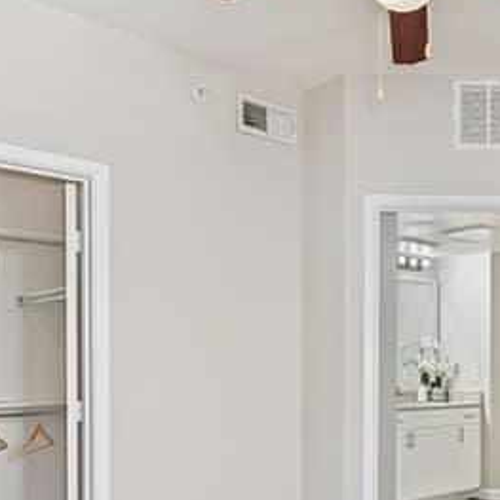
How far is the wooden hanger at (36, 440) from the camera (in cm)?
492.2
